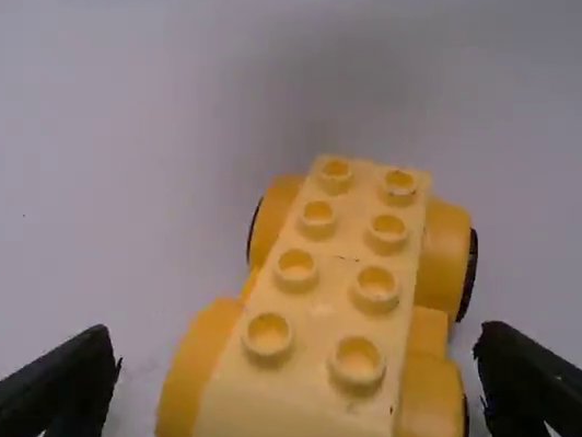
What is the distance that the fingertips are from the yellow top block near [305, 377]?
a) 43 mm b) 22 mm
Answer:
b)
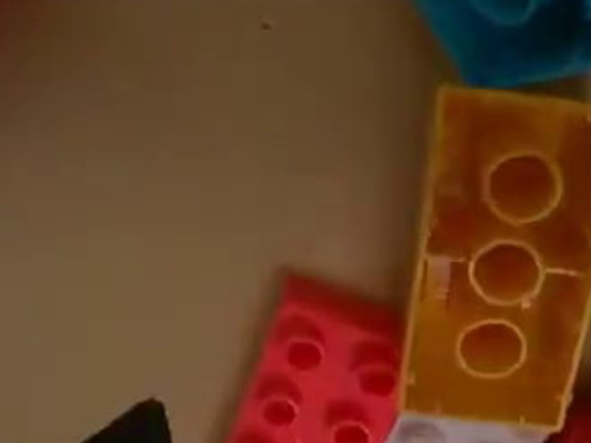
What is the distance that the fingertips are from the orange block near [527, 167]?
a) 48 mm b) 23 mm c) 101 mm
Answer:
a)
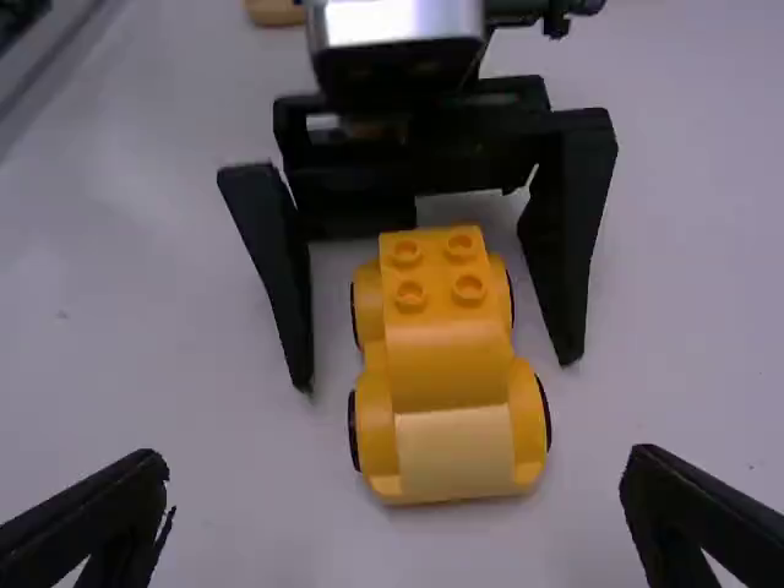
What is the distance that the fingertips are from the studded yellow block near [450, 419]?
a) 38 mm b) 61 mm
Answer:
a)
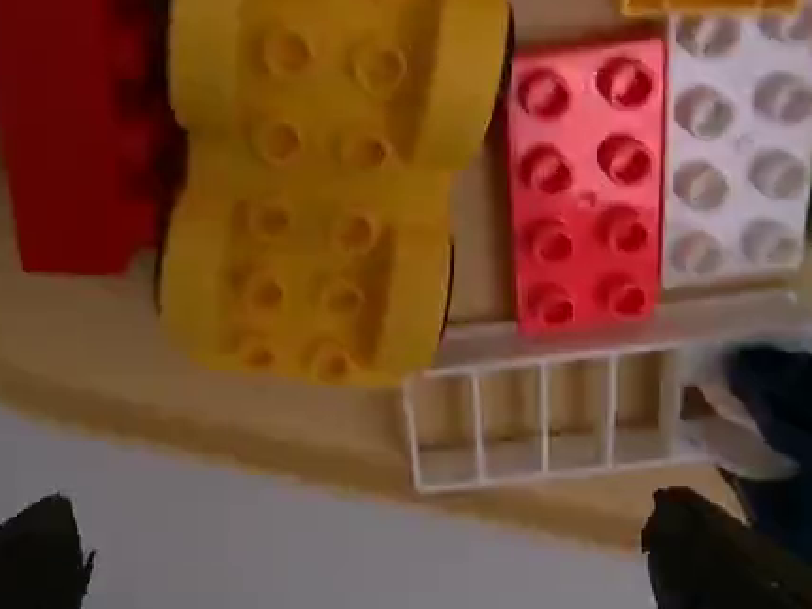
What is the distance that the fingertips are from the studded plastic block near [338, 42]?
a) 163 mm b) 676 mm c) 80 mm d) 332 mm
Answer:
c)
